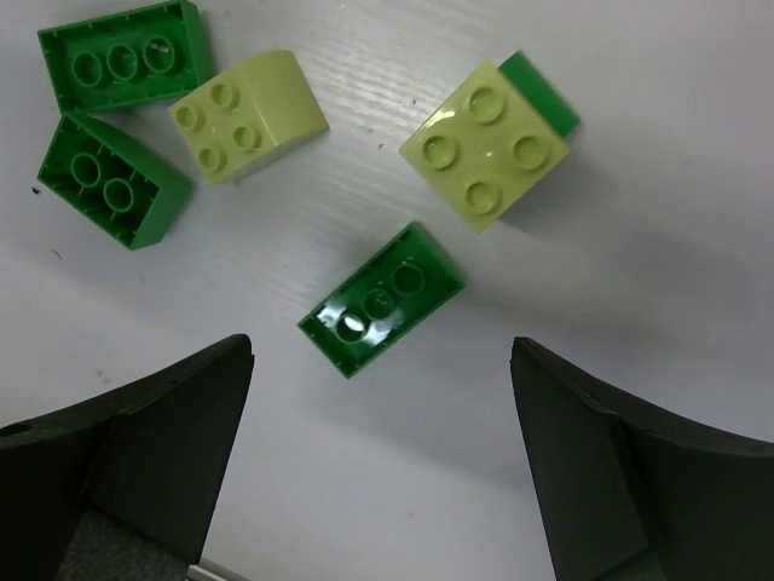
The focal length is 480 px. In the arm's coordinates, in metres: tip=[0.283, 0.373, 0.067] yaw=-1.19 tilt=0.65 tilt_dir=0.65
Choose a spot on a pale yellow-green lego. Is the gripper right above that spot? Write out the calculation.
Pale yellow-green lego: pixel (485, 148)
Spot straight below the gripper: (404, 311)
Gap right in the picture: about 0.030 m
Gap up in the picture: about 0.060 m
Picture right, in the arm's axes = (cos(yaw), sin(yaw)) = (cos(-1.19), sin(-1.19)) = (0.372, -0.928)
Picture up, in the arm's axes = (-sin(yaw), cos(yaw)) = (0.928, 0.372)
Move = gap right * picture right + gap up * picture up = 0.030 * (0.372, -0.928) + 0.060 * (0.928, 0.372) = (0.067, -0.006) m
Target = tip + move = (0.283, 0.373) + (0.067, -0.006) = (0.350, 0.367) m
Length of the move = sqrt(0.067^2 + (-0.006)^2) = 0.067 m
Lined up (within 0.02 m)? 0.067 >= 0.02, so no
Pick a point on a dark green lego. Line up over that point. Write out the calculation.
Dark green lego: pixel (409, 279)
Spot straight below the gripper: (404, 311)
Gap right in the picture: about 0.002 m
Gap up in the picture: about 0.012 m
Picture right, in the arm's axes = (cos(yaw), sin(yaw)) = (cos(-1.19), sin(-1.19)) = (0.372, -0.928)
Picture up, in the arm's axes = (-sin(yaw), cos(yaw)) = (0.928, 0.372)
Move = gap right * picture right + gap up * picture up = 0.002 * (0.372, -0.928) + 0.012 * (0.928, 0.372) = (0.012, 0.003) m
Target = tip + move = (0.283, 0.373) + (0.012, 0.003) = (0.295, 0.376) m
Length of the move = sqrt(0.012^2 + 0.003^2) = 0.012 m
Lined up to begin with (within 0.02 m)? 0.012 < 0.02, so yes
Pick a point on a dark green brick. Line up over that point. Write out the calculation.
Dark green brick: pixel (105, 174)
Spot straight below the gripper: (404, 311)
Gap right in the picture: about -0.115 m
Gap up in the picture: about 0.052 m
Picture right, in the arm's axes = (cos(yaw), sin(yaw)) = (cos(-1.19), sin(-1.19)) = (0.372, -0.928)
Picture up, in the arm's axes = (-sin(yaw), cos(yaw)) = (0.928, 0.372)
Move = gap right * picture right + gap up * picture up = -0.115 * (0.372, -0.928) + 0.052 * (0.928, 0.372) = (0.005, 0.126) m
Target = tip + move = (0.283, 0.373) + (0.005, 0.126) = (0.288, 0.499) m
Length of the move = sqrt(0.005^2 + 0.126^2) = 0.126 m
Lined up to begin with (within 0.02 m)? 0.126 >= 0.02, so no
